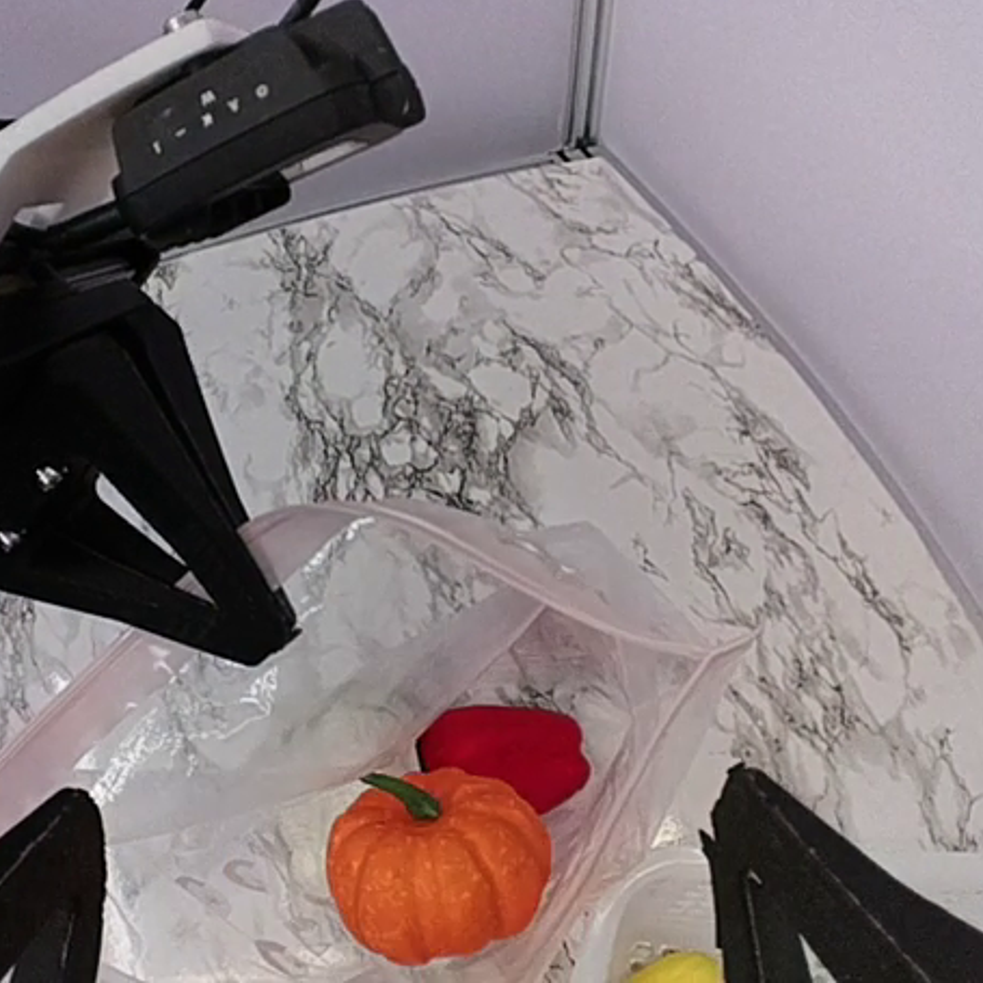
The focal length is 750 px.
remaining fingertip advance to the pepper at column 521, row 746	0.175 meters
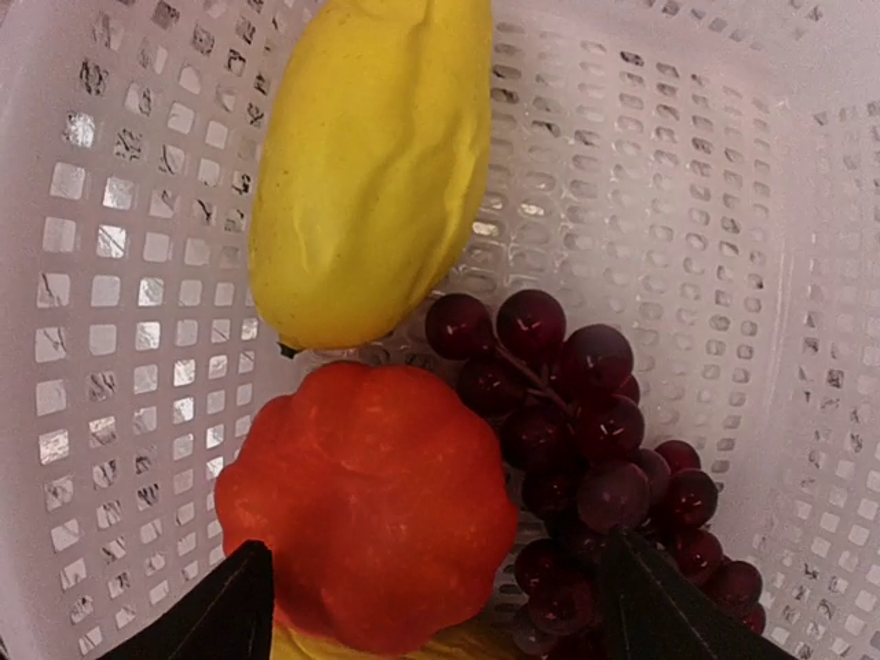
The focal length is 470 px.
remaining fingertip advance to the basket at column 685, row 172	0.103 meters
